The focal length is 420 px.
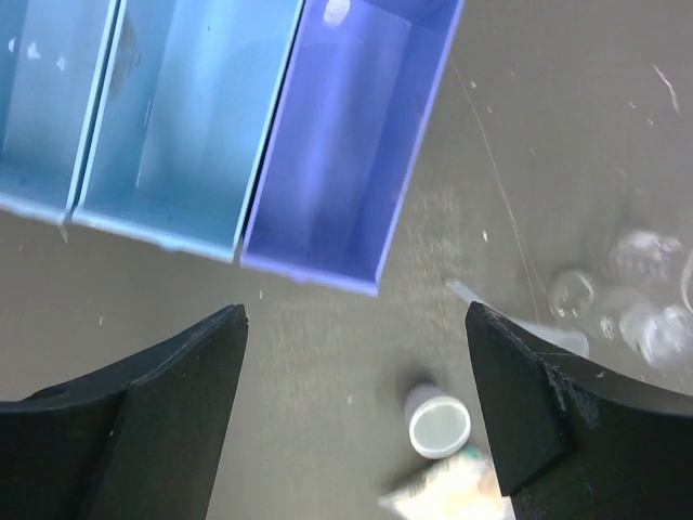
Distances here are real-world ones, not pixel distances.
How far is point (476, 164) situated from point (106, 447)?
11.17 inches

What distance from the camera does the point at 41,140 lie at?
0.241 meters

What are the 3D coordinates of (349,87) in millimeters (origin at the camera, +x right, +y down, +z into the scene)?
(-2, -112, 271)

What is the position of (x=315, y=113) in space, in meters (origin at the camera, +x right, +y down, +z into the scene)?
(-0.023, -0.094, 0.270)

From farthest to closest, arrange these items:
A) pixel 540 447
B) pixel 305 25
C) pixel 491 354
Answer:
pixel 305 25, pixel 491 354, pixel 540 447

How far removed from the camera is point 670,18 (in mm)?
304

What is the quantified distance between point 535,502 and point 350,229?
217 mm

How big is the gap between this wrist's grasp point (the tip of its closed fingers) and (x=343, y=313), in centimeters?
15.8

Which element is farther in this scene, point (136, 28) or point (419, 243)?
point (419, 243)

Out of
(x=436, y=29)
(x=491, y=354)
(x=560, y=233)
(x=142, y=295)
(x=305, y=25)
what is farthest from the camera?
(x=560, y=233)

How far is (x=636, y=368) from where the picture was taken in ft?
1.200

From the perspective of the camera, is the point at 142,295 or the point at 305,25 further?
the point at 142,295

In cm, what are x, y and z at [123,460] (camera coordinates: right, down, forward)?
(-4.0, 3.5, 7.2)

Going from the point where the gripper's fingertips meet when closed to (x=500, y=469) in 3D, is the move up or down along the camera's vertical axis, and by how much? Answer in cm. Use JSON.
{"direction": "down", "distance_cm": 3.7}

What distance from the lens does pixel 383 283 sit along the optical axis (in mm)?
306

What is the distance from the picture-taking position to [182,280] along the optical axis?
28.0 centimetres

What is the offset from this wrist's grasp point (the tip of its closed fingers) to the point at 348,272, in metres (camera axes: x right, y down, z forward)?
(-0.003, -0.013, 0.082)

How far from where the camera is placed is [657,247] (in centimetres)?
34.3

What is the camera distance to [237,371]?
13.8 cm

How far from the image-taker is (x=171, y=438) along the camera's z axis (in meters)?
0.090

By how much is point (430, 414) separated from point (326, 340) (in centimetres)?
8.9

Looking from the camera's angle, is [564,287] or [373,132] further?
[564,287]

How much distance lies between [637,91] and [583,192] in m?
0.082

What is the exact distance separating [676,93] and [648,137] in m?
0.037

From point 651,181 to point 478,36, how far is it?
0.593ft

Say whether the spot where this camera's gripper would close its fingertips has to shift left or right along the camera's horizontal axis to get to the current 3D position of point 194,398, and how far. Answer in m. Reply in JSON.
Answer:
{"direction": "left", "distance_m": 0.039}

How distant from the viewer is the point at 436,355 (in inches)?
12.85
